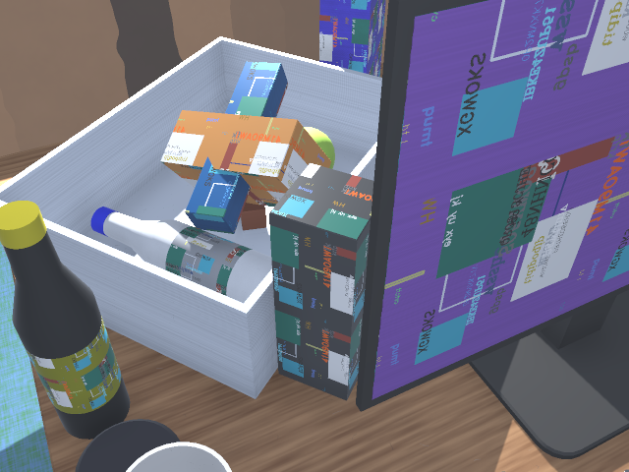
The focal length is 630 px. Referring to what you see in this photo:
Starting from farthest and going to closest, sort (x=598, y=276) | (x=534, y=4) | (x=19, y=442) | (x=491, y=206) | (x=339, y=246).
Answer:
(x=19, y=442) → (x=598, y=276) → (x=339, y=246) → (x=491, y=206) → (x=534, y=4)

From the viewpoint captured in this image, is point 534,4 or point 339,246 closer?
point 534,4

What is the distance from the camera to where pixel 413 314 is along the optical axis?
42.9cm

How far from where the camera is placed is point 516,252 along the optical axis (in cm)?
44.2

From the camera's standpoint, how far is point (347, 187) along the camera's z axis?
48.9cm

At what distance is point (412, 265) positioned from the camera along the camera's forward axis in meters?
0.39

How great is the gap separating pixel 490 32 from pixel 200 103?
614 mm

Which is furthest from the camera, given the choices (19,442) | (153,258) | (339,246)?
(19,442)

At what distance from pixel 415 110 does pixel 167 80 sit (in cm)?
54.0

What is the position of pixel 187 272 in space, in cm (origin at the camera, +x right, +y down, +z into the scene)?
(-12.9, 3.7, 64.2)

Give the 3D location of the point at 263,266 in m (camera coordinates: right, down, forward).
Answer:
(-0.049, 0.030, 0.619)

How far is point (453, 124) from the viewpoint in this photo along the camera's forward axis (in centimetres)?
33.1

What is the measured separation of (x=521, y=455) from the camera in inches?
21.30

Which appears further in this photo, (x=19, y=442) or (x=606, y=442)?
(x=19, y=442)

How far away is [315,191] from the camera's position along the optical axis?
48.5cm

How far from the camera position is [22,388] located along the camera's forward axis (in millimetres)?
1444

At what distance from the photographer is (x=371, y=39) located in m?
0.83

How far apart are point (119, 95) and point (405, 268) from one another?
2.425ft

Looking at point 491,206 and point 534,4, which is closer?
point 534,4

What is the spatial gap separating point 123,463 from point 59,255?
0.21 m

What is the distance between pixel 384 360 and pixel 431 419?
0.490 ft

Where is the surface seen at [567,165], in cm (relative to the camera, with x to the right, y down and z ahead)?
(16.2, -4.5, 40.5)

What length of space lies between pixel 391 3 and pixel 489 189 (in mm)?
148
